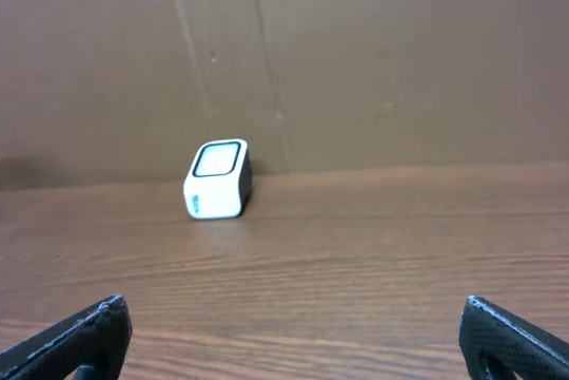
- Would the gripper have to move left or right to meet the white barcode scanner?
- left
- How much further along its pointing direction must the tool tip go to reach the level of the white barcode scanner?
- 15.8 inches
